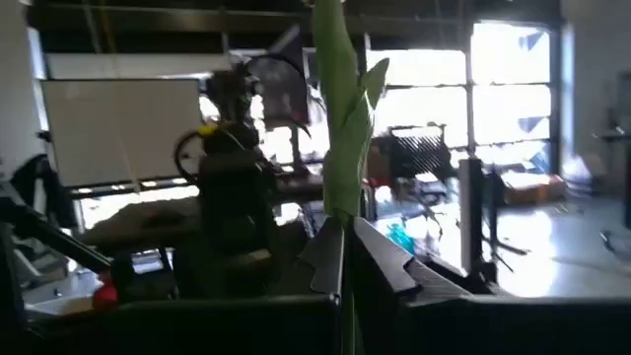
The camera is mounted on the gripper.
<question>Length of the straight line joining the spot at x=69, y=67 and the green flower stem at x=339, y=148?</question>
<answer>344 centimeters</answer>
<question>distance from camera to the spot at x=56, y=113?</question>
<answer>250 centimeters</answer>
<question>What's the spatial distance between the spot at x=611, y=306 and the spot at x=84, y=189?</question>
<answer>328 centimeters</answer>
<question>Camera-to-green flower stem at x=339, y=148 range?</question>
<answer>12 centimeters</answer>
<question>How much extra distance from the camera does the spot at x=491, y=114 have compared with the spot at x=611, y=306?</question>
<answer>415 centimeters</answer>
<question>Please compute the straight-line distance between the spot at x=491, y=114 and the spot at x=56, y=113.</question>
<answer>465 centimeters</answer>
